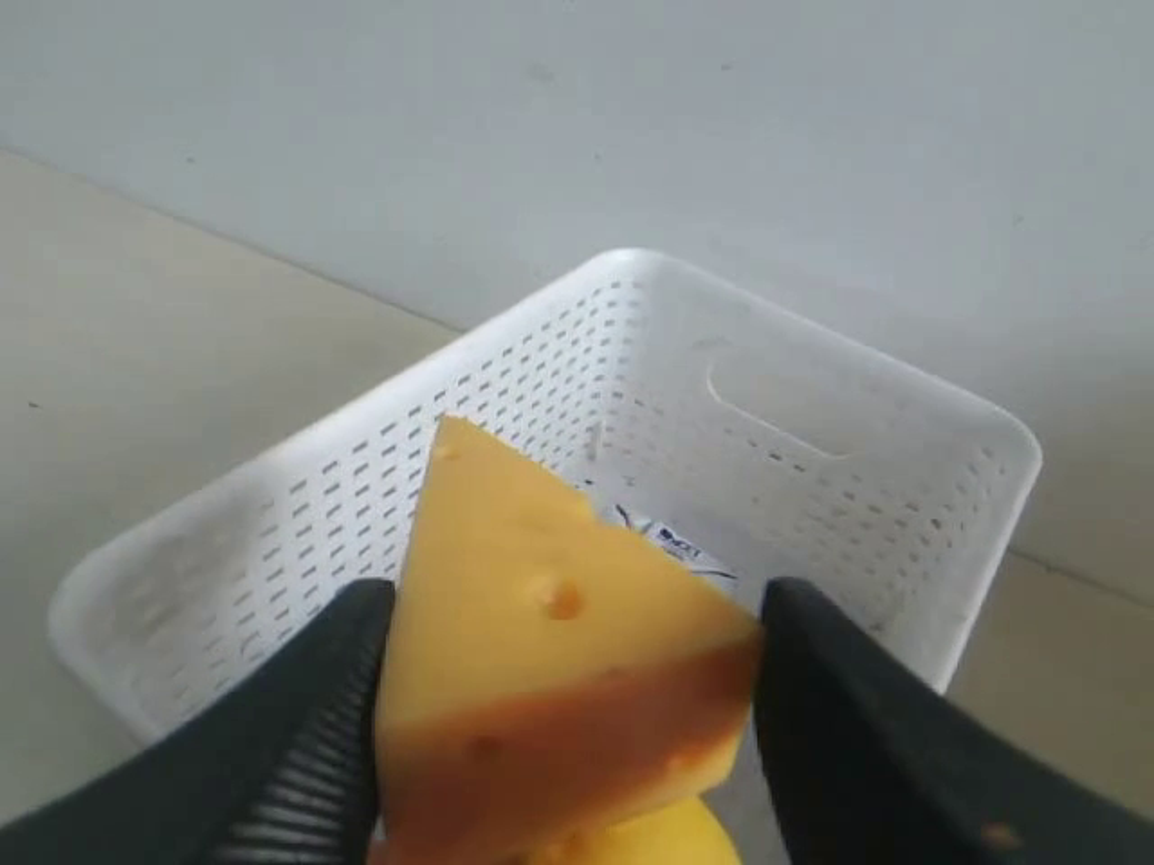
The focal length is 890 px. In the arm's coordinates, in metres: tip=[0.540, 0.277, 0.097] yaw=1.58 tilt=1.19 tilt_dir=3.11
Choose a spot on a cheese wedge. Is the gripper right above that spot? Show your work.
Cheese wedge: pixel (567, 676)
Going straight down, the gripper lands at: (585, 645)
Gap right in the picture: about -0.004 m
Gap up in the picture: about -0.015 m
Picture right, in the arm's axes = (cos(yaw), sin(yaw)) = (cos(1.58), sin(1.58)) = (-0.009, 1.000)
Picture up, in the arm's axes = (-sin(yaw), cos(yaw)) = (-1.000, -0.009)
Move = gap right * picture right + gap up * picture up = -0.004 * (-0.009, 1.000) + (-0.015) * (-1.000, -0.009) = (0.015, -0.004) m
Goal = tip + move = (0.540, 0.277) + (0.015, -0.004) = (0.555, 0.273) m
Distance to move = sqrt(0.015^2 + (-0.004)^2) = 0.016 m
Lined up (within 0.02 m)? 0.016 < 0.02, so yes
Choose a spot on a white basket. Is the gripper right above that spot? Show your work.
White basket: pixel (855, 467)
Going straight down, the gripper lands at: (585, 645)
Gap right in the picture: about 0.101 m
Gap up in the picture: about 0.131 m
Picture right, in the arm's axes = (cos(yaw), sin(yaw)) = (cos(1.58), sin(1.58)) = (-0.009, 1.000)
Picture up, in the arm's axes = (-sin(yaw), cos(yaw)) = (-1.000, -0.009)
Move = gap right * picture right + gap up * picture up = 0.101 * (-0.009, 1.000) + 0.131 * (-1.000, -0.009) = (-0.132, 0.100) m
Goal = tip + move = (0.540, 0.277) + (-0.132, 0.100) = (0.408, 0.377) m
Distance to move = sqrt((-0.132)^2 + 0.100^2) = 0.166 m
Lined up (within 0.02 m)? 0.166 >= 0.02, so no
